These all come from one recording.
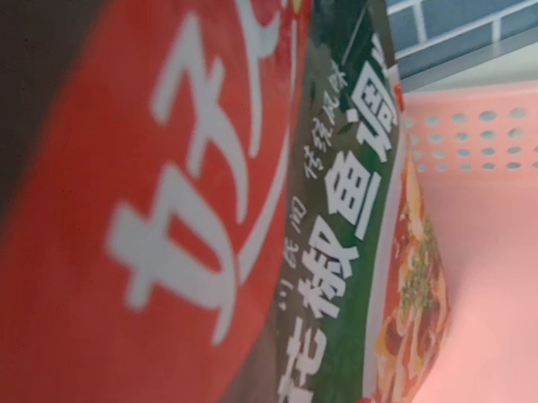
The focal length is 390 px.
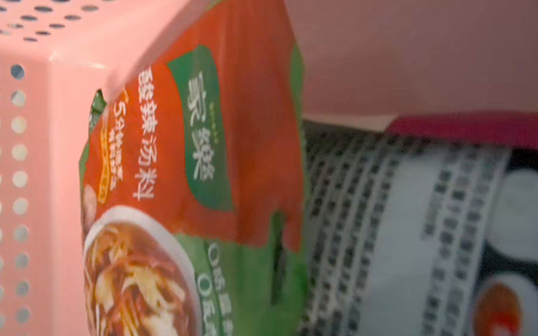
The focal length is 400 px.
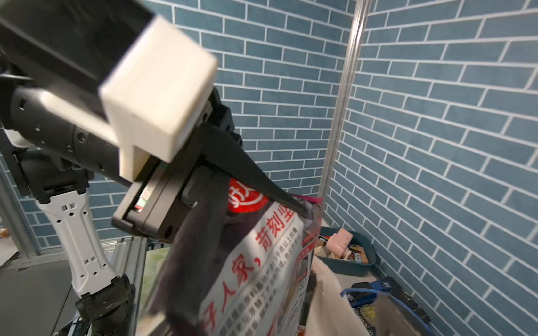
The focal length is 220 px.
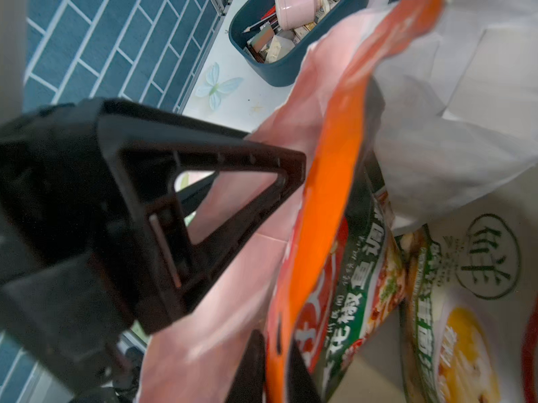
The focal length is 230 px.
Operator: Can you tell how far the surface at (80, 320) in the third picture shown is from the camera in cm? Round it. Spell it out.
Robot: Fifty-two centimetres.
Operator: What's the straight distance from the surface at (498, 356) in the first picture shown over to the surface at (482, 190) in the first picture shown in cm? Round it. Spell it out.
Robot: Ten centimetres.
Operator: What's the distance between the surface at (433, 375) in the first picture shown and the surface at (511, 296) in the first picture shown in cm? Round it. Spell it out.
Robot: Six centimetres.
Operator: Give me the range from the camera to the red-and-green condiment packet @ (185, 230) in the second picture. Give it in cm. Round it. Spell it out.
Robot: Eleven centimetres.
